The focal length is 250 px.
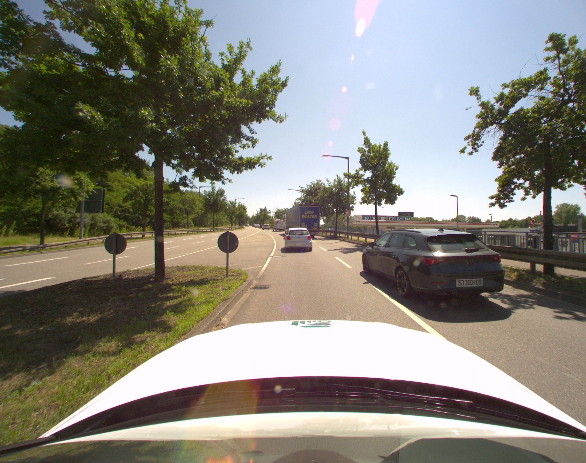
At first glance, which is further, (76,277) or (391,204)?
(391,204)

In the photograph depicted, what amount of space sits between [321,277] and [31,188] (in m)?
18.8

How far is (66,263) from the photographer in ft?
40.5

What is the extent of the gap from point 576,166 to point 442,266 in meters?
6.73

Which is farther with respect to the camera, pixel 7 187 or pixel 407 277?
pixel 7 187

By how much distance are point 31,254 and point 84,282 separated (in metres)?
13.7

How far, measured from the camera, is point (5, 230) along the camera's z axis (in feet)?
76.8

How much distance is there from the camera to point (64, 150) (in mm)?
4404

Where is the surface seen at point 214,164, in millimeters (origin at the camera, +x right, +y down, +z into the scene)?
(-2135, -1825, 6963)

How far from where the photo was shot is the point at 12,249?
17.4 metres

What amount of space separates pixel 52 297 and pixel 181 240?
25297 millimetres

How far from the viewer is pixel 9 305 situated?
499 cm

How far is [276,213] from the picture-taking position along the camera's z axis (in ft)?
259

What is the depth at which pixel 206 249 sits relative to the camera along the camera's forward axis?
17.3 m

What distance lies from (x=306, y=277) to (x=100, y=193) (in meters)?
23.1

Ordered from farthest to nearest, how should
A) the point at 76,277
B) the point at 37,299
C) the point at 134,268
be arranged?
the point at 134,268, the point at 76,277, the point at 37,299

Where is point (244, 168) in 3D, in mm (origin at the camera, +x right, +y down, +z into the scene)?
(-1560, -2038, 8143)

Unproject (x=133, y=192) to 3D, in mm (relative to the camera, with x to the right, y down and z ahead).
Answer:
(-18683, -4542, 30359)

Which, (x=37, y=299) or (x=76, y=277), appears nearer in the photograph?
(x=37, y=299)

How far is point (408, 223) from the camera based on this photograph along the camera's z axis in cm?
4823

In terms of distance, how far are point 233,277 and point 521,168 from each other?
953 cm

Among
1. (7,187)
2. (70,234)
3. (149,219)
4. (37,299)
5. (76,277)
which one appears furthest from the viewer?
(149,219)

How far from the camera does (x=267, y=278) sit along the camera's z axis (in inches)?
299
